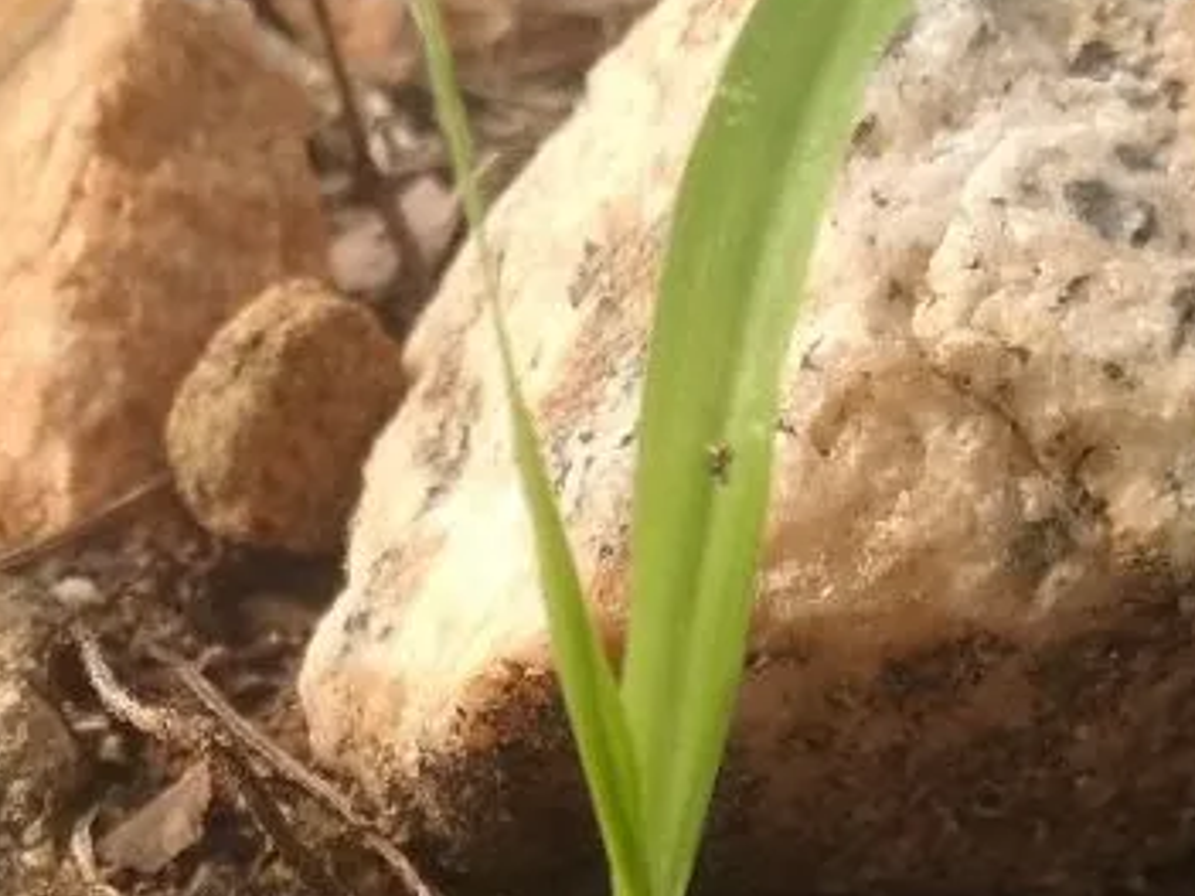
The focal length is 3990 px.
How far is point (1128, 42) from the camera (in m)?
0.238
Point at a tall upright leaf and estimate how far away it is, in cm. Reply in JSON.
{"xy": [767, 257], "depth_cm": 18.7}
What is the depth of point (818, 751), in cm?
23.0
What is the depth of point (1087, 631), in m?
0.223
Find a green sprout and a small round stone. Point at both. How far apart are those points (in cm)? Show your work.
Green sprout: pixel (658, 713), depth ≈ 18.9 cm
Small round stone: pixel (284, 417), depth ≈ 26.6 cm
Offset across the image ≈ 3.4 cm
Depth offset = 26.6 - 18.9 = 7.7 cm
Straight-line distance = √(offset across the image² + depth offset²) = √(3.4² + 7.7²) = 8.4 cm
